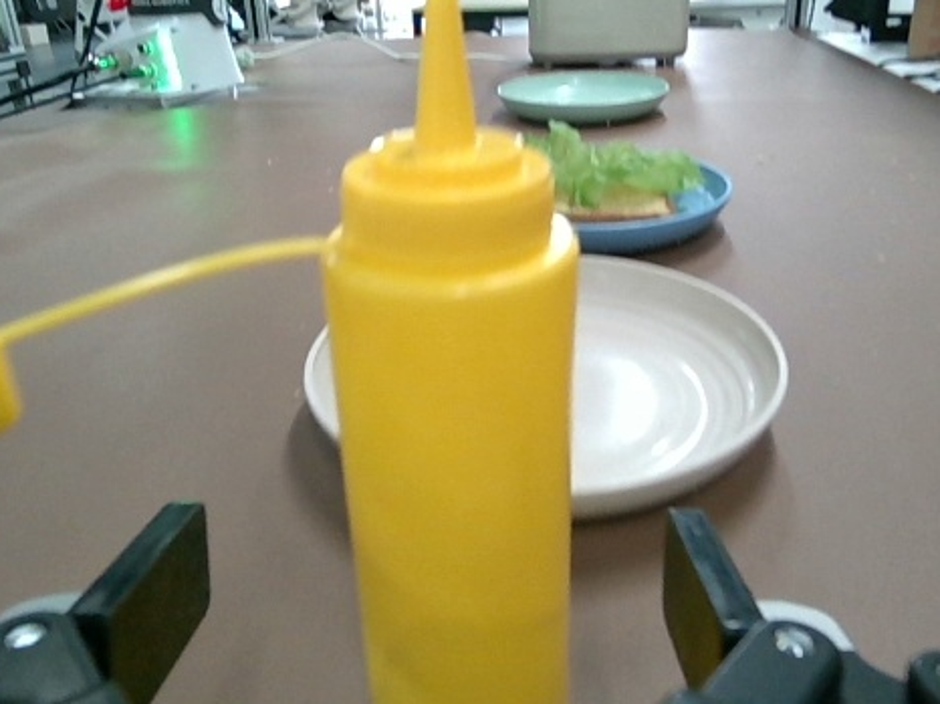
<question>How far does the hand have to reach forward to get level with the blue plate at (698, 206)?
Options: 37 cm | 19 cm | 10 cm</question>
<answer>37 cm</answer>
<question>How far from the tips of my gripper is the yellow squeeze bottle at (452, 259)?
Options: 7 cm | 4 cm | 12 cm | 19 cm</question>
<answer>7 cm</answer>
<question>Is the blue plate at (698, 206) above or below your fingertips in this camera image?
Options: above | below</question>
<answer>above</answer>
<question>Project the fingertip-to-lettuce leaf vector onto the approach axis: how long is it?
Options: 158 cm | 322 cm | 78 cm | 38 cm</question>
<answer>38 cm</answer>
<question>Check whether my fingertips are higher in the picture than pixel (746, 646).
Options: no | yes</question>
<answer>yes</answer>
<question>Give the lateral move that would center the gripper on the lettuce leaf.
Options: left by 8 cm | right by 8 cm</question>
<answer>right by 8 cm</answer>
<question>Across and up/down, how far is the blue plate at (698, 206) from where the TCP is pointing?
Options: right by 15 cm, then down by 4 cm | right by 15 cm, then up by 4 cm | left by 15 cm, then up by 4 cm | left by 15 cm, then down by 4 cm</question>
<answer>right by 15 cm, then up by 4 cm</answer>
